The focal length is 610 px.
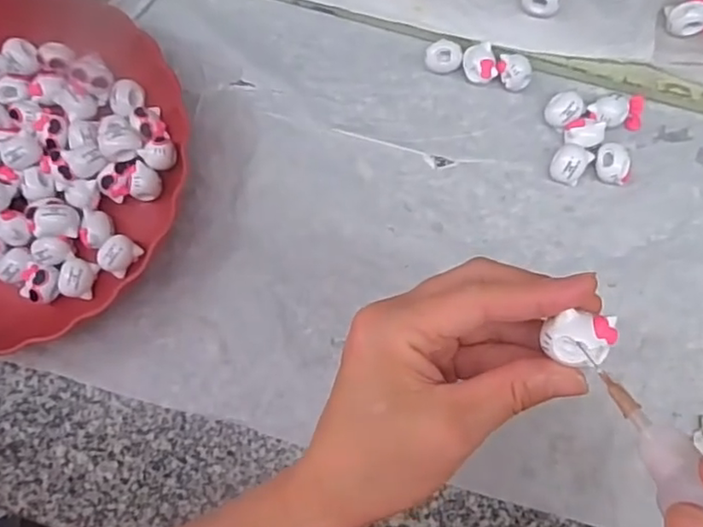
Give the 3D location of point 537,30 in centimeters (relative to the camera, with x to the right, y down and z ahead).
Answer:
(12.8, -15.8, 41.5)

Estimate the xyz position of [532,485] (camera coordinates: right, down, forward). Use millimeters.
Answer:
(113, 139, 368)

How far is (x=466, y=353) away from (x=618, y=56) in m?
0.26

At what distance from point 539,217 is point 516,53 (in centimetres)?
11.2

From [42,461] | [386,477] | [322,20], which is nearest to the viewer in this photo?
[386,477]

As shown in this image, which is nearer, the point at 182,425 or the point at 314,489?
the point at 314,489

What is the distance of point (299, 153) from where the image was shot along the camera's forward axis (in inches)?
17.03

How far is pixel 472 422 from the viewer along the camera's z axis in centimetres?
21.3

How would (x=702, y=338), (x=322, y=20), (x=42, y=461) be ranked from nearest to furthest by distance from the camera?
(x=702, y=338)
(x=42, y=461)
(x=322, y=20)

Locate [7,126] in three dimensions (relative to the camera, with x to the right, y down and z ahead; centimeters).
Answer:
(-24.3, -9.6, 45.7)

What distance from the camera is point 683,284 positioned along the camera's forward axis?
14.96 inches

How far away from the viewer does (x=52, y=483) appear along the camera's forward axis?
0.41m

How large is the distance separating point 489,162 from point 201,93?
0.705ft

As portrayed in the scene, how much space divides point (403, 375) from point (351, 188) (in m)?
0.23

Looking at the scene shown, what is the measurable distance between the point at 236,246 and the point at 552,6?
26.6cm

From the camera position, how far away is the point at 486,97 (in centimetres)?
43.0

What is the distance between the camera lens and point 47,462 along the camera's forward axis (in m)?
0.41

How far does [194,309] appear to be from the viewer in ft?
1.39

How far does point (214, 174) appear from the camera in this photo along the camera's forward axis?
44.0 cm

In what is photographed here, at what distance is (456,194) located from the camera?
0.42m

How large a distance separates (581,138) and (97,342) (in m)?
0.35

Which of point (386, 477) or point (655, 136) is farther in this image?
point (655, 136)
